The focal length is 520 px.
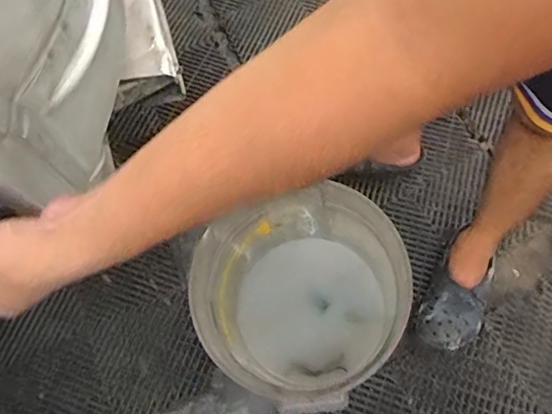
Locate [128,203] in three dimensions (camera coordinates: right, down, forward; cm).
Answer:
(-8.6, -0.2, 30.6)

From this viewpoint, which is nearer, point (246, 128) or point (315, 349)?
point (246, 128)

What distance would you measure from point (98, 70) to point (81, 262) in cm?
23.7

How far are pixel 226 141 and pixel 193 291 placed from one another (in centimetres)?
51.2

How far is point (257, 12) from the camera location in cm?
129.1

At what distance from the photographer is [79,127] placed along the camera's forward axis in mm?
495

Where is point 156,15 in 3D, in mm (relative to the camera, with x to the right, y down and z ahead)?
(-165, -265, 721)

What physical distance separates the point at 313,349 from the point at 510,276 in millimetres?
410

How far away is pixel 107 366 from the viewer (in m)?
0.967

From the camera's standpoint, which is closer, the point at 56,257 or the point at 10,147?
the point at 56,257

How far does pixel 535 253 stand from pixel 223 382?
0.654 meters

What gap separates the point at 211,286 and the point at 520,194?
49.5cm

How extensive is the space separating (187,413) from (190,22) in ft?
2.962

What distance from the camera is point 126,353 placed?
0.974 meters

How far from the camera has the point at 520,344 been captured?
0.946 m

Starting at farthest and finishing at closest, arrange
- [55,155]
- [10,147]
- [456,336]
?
1. [456,336]
2. [55,155]
3. [10,147]

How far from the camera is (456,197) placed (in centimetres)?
101.8

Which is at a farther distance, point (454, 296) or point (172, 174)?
point (454, 296)

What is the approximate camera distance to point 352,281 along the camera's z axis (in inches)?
37.49

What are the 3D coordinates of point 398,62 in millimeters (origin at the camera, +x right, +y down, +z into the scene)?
(53, -62, 220)

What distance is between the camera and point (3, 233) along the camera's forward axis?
34.4cm

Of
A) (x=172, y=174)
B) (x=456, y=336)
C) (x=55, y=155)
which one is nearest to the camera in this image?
(x=172, y=174)

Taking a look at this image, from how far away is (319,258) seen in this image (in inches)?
38.93
